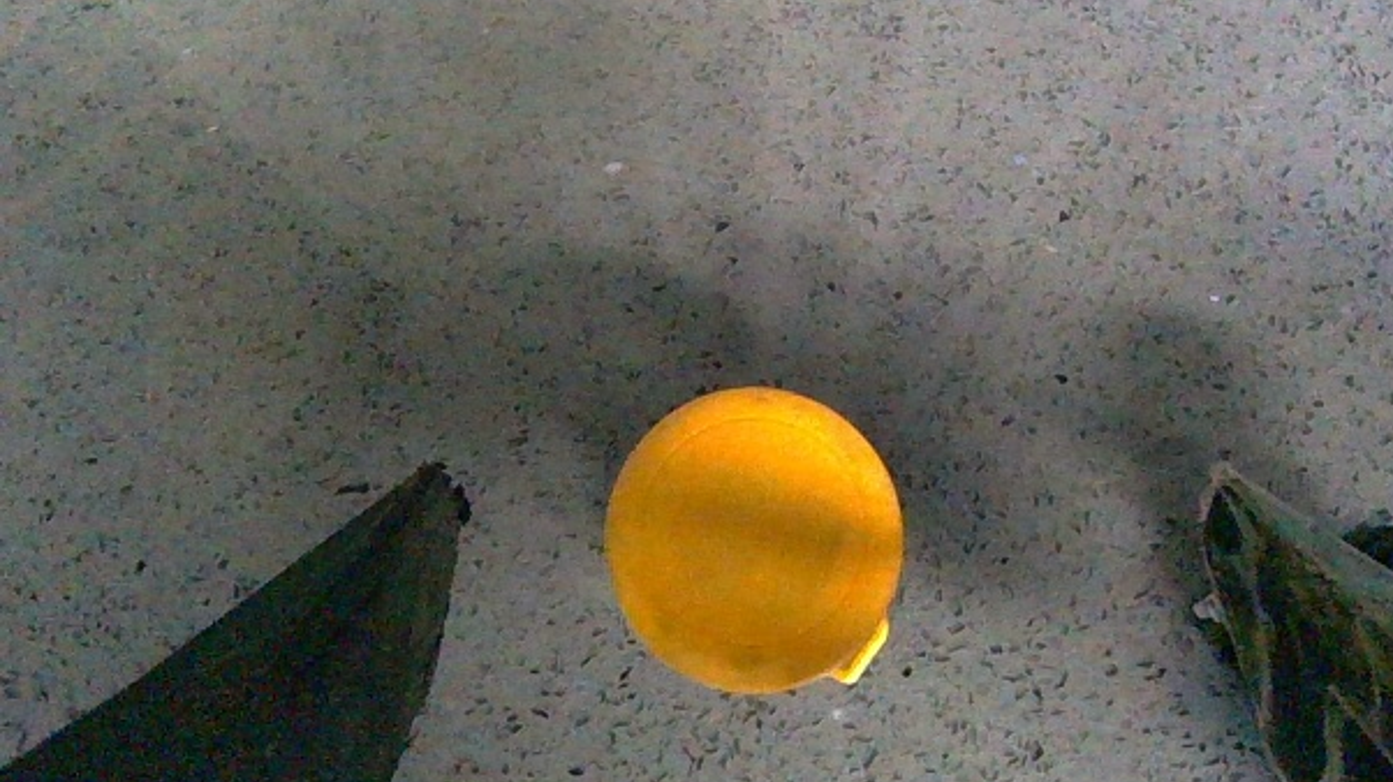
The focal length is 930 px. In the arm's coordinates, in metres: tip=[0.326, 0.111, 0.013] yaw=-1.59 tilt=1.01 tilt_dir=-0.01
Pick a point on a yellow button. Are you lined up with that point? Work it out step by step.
Yellow button: pixel (753, 537)
Spot straight below the gripper: (813, 523)
Error right in the image: about -0.007 m
Error up in the image: about -0.002 m
Image right, in the arm's axes = (cos(yaw), sin(yaw)) = (cos(-1.59), sin(-1.59)) = (-0.019, -1.000)
Image up, in the arm's axes = (-sin(yaw), cos(yaw)) = (1.000, -0.019)
Move = error right * image right + error up * image up = -0.007 * (-0.019, -1.000) + (-0.002) * (1.000, -0.019) = (-0.002, 0.007) m
New position = tip + move = (0.326, 0.111) + (-0.002, 0.007) = (0.324, 0.118) m
Distance to move = sqrt((-0.002)^2 + 0.007^2) = 0.007 m
Lined up (within 0.02 m)? 0.007 < 0.02, so yes
